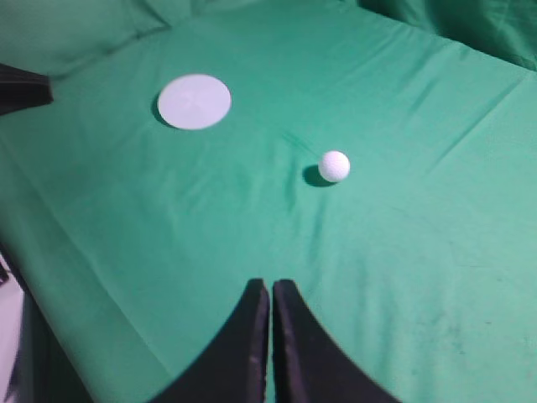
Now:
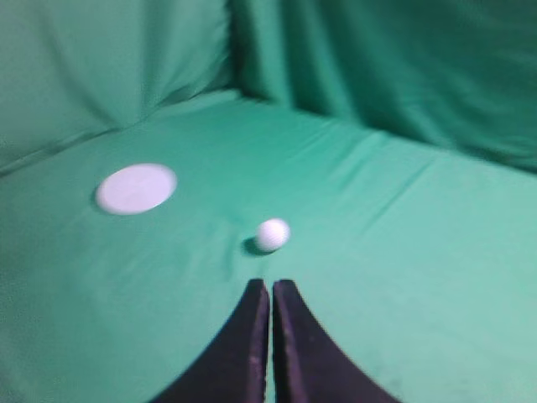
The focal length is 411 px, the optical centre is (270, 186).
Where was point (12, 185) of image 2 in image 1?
[72, 89]
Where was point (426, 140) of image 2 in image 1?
[512, 57]
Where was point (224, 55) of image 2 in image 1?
out of view
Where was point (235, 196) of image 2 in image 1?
[295, 115]
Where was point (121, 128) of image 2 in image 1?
[171, 26]
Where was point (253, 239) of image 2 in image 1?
[314, 167]
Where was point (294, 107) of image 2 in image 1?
[360, 4]
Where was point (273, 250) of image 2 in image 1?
[335, 182]
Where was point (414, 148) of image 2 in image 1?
[494, 65]
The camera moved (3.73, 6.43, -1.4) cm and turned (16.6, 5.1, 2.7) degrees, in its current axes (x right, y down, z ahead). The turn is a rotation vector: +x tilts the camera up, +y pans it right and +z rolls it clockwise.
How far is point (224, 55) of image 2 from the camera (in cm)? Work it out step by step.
Match in image 1: out of view, so can't triangulate
Depth by eye ≈ 100.4 cm
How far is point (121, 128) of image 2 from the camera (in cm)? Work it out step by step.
Match in image 1: (171, 26)
Lens distortion: small
Without the rotation = (171, 26) rotated by (-16.6, -5.1, -2.7) degrees = (134, 156)
Parallax in y = 156 - 128 = 28 px
Pixels from centre = 156 - 186 = -30 px
Depth = (focal length × move down - pixels from centre × move ahead) / parallax = (411 × 6.43 - (-30) × (-1.4)) / 28 = (2642.73 - 42) / 28 = 2600.73 / 28 = 92.9 cm
